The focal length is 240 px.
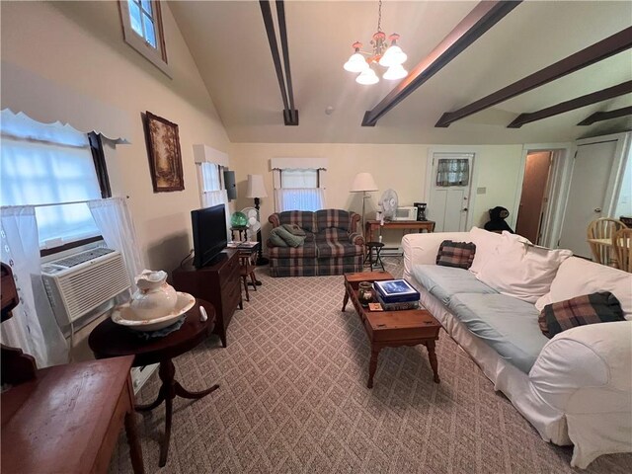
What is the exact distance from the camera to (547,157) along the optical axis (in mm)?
5027

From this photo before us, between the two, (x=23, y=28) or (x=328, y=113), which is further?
(x=328, y=113)

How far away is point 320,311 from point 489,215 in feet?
14.5

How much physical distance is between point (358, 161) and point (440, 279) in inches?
116

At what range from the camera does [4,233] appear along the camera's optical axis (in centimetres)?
98

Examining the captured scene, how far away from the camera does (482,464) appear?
1.23 meters

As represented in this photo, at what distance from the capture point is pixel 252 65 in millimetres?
2990

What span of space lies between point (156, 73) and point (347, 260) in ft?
10.00

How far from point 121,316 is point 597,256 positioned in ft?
14.9

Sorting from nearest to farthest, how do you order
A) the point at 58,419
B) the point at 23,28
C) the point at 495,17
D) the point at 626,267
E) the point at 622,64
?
the point at 58,419 < the point at 23,28 < the point at 495,17 < the point at 626,267 < the point at 622,64

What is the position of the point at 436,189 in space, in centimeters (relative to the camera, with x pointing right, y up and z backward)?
(242, 96, -488)

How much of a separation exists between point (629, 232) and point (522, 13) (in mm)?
2431

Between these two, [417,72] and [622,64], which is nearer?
[417,72]

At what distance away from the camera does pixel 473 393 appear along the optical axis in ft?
5.38

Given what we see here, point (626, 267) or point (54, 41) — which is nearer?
point (54, 41)

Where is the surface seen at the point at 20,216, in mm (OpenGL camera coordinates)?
(-1246, 85, -1027)

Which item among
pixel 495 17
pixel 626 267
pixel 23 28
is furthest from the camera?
pixel 626 267

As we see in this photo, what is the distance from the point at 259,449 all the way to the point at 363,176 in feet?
12.5

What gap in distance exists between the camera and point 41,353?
1.09 m

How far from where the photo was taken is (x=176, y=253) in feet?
7.79

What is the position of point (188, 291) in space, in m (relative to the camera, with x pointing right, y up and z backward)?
(-1.07, -0.46, -2.05)

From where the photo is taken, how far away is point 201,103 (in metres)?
3.06

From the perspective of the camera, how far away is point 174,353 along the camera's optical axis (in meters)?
1.17
